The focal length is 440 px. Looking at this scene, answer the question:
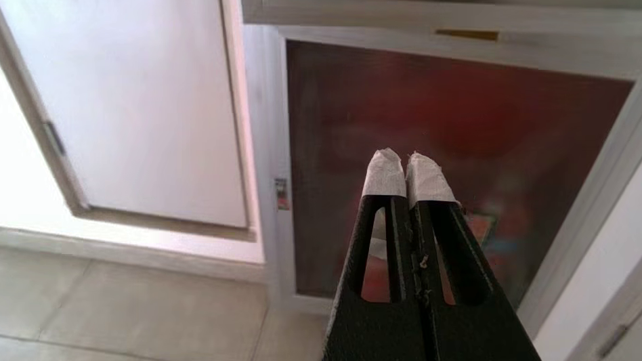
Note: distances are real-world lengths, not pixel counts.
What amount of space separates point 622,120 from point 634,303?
0.306 m

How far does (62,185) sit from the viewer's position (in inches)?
52.55

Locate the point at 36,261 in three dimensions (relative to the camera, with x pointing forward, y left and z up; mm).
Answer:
(1496, 896, -257)

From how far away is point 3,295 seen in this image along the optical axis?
1.398 m

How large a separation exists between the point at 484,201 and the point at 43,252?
140.6 centimetres

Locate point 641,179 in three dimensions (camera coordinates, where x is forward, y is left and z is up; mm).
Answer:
(678, -533, 1)

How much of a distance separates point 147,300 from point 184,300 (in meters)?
0.109

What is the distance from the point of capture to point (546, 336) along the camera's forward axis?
0.978 meters

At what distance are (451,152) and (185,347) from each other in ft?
3.068

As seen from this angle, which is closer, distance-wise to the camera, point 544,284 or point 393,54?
point 393,54

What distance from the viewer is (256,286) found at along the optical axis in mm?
1429

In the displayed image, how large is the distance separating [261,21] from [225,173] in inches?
27.37

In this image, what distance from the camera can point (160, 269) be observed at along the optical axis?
1.473m

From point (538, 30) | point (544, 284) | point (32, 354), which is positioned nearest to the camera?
point (538, 30)

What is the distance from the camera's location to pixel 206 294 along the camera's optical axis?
1405 mm

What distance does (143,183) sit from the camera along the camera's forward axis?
1.297 m

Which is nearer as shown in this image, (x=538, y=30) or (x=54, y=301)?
(x=538, y=30)

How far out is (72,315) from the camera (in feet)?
4.403

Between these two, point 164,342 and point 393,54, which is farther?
point 164,342

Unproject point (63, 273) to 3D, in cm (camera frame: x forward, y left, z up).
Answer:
(145.8, 79.4, -29.2)

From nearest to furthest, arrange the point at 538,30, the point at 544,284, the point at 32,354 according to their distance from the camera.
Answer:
1. the point at 538,30
2. the point at 544,284
3. the point at 32,354

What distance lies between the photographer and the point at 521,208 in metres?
0.823

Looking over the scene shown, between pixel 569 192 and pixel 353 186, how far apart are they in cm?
40.9
